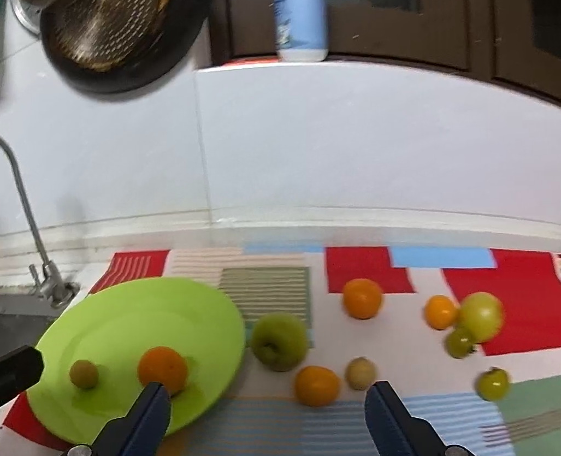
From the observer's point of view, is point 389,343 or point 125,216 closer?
point 389,343

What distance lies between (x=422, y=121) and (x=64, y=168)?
1.602 feet

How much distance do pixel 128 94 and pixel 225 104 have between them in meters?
0.13

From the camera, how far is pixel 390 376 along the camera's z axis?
255 millimetres

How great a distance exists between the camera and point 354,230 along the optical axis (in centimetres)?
43.1

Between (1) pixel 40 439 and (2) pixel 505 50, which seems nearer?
(1) pixel 40 439

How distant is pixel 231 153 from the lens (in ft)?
1.35

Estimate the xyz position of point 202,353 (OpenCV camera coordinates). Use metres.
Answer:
(-0.068, 0.108, 0.274)

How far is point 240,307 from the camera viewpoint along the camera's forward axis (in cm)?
34.8

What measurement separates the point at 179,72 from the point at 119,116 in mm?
97

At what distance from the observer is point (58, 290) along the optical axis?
0.39m

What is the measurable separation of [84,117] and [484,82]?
0.57 m

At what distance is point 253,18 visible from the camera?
1.300 ft

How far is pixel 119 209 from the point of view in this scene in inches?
17.54

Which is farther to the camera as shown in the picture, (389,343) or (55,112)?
(55,112)

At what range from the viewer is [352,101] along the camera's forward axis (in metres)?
0.38

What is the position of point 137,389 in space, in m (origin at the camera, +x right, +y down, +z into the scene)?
(-0.120, 0.131, 0.240)
